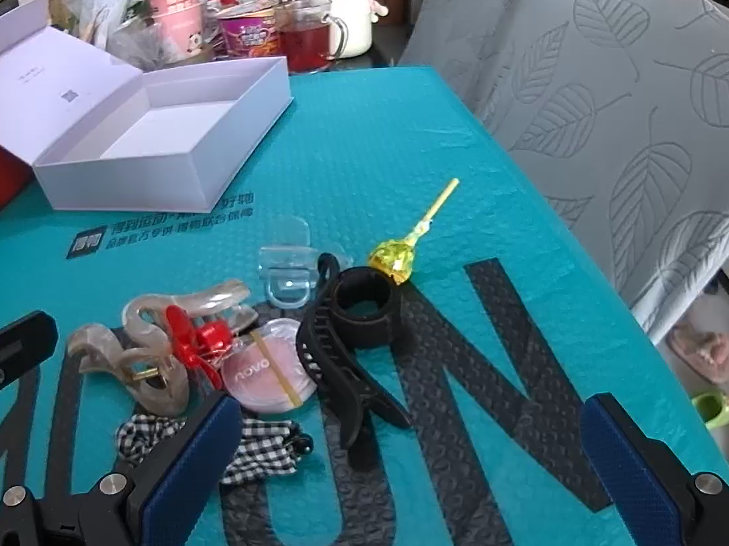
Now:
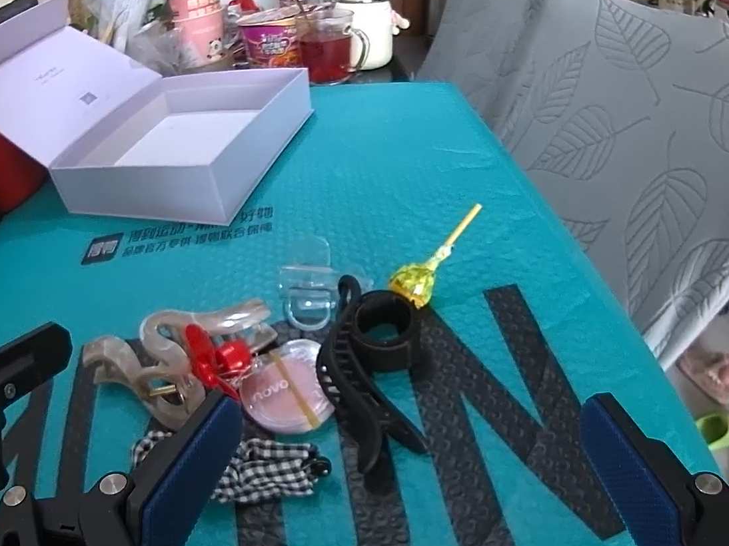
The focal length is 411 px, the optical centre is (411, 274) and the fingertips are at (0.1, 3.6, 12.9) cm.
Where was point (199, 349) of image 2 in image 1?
[180, 330]
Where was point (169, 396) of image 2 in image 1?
[152, 380]
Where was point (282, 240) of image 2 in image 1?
[262, 224]
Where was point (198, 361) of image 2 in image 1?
[179, 343]
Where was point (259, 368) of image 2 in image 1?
[240, 348]
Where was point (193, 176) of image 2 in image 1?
[173, 165]
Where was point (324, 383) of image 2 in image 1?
[304, 361]
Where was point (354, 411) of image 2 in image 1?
[335, 387]
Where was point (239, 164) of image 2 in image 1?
[219, 151]
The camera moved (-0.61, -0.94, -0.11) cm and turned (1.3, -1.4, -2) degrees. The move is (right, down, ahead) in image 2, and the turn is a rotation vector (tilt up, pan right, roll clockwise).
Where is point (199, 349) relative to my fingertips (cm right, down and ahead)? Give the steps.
Match in image 1: (180, 330)
Lens distortion: too large to triangulate
Estimated depth ≈ 18.1 cm
Right of the camera ≈ -10.4 cm
Down from the camera ≈ 3.7 cm
Offset = (right, down, depth) - fingertips = (-10.4, 3.7, 18.1) - (0.1, 3.6, 12.9) = (-10.5, 0.1, 5.2) cm
If I closed now, would that point be between the fingertips? no
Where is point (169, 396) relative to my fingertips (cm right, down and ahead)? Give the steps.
Match in image 1: (152, 380)
Lens distortion: too large to triangulate
Estimated depth ≈ 18.4 cm
Right of the camera ≈ -12.8 cm
Down from the camera ≈ 6.5 cm
Offset = (right, down, depth) - fingertips = (-12.8, 6.5, 18.4) - (0.1, 3.6, 12.9) = (-12.9, 2.9, 5.5) cm
If I closed now, would that point be between the fingertips? no
